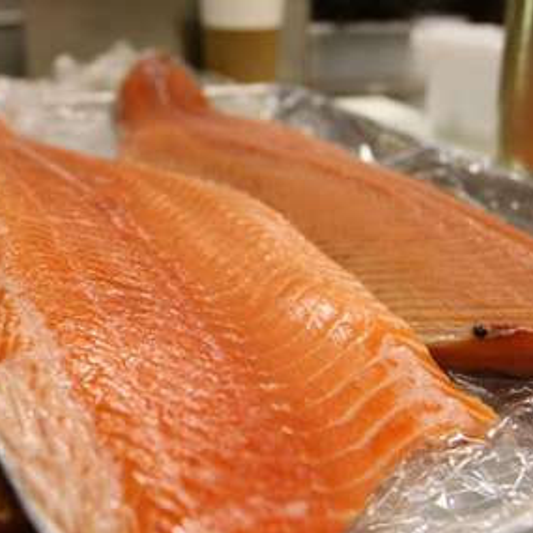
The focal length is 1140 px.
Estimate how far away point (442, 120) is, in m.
1.09
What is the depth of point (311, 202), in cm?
77.5
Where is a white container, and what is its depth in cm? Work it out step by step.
Location: (460, 79)
Endpoints: (447, 19), (475, 148)
Apparent size = √((475 − 447)² + (148 − 19)²) = 132 px
Physical size ≈ 12.2 cm
Depth = focal length × physical size ÷ apparent size = 1140 × 12.2 ÷ 132 = 105.4 cm
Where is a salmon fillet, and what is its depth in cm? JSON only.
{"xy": [165, 376], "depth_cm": 56.5}
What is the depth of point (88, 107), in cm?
111.5
